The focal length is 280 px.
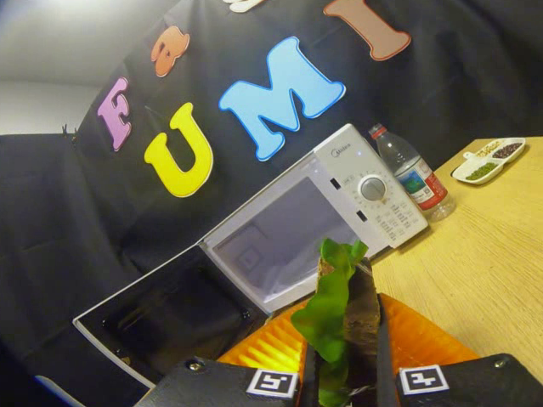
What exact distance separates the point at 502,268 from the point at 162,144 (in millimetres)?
1065

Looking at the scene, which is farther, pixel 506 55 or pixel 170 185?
pixel 170 185

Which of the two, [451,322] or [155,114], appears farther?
[155,114]

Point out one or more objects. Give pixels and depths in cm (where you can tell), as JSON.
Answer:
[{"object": "white microwave", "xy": [341, 199], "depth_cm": 46.2}, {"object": "plastic water bottle", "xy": [415, 173]}, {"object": "food", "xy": [341, 313]}, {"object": "orange ribbed plate", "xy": [426, 339]}, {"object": "white divided dish", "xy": [489, 161], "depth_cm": 42.2}]

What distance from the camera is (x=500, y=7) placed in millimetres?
355

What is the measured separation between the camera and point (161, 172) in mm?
1007

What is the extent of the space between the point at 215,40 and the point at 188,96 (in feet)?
0.827

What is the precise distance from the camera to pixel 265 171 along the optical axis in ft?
2.796

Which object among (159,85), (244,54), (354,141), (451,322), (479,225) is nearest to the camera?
(451,322)

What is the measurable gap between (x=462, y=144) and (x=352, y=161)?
47.1 cm

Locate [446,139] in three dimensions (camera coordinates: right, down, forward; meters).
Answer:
(0.476, -0.204, 0.641)

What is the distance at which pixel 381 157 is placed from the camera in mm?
432

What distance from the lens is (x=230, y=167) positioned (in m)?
0.894

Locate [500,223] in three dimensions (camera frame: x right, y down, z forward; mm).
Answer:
(298, 37, 279)

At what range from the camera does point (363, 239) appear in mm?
472

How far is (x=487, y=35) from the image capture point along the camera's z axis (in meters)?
0.455

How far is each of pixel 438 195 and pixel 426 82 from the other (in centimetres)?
46.0

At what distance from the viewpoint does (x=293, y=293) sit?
0.558 metres
